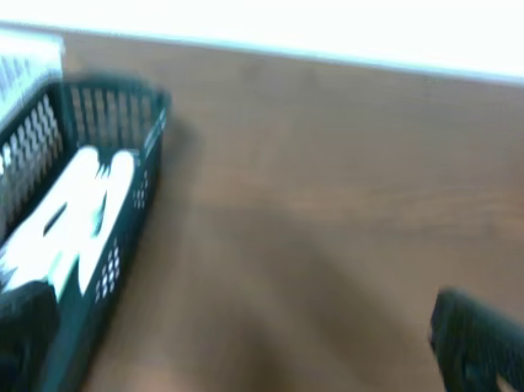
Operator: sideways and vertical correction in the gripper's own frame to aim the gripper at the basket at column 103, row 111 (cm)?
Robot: left 14.3 / down 4.4
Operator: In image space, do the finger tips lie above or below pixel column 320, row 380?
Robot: above
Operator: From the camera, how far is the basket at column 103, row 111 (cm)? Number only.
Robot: 40.8
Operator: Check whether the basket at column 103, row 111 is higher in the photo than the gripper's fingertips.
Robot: yes
